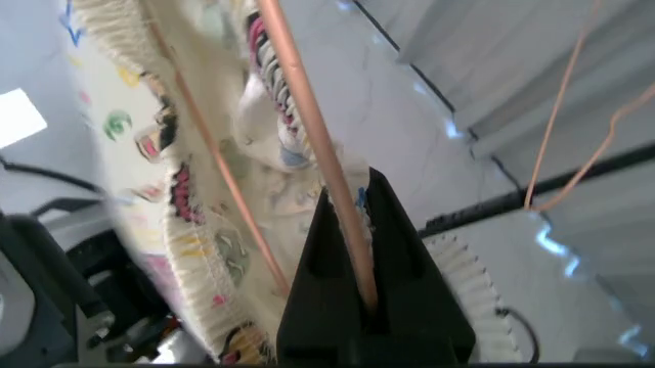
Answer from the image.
The spot at pixel (94, 205) — depth?
1. 57.3in 2. 9.9in 3. 17.7in 4. 31.9in
4. 31.9in

Tell me the distance from the viewpoint to the spot at pixel (359, 120).
1. 101.4in 2. 54.9in
2. 54.9in

Determine whether the spot at pixel (622, 122) or the spot at pixel (323, 37) is closer to the camera.
1. the spot at pixel (622, 122) 2. the spot at pixel (323, 37)
1. the spot at pixel (622, 122)

Determine whether the spot at pixel (463, 169) is positioned at a distance of less than 100in from the camera.
1. No 2. Yes
2. Yes

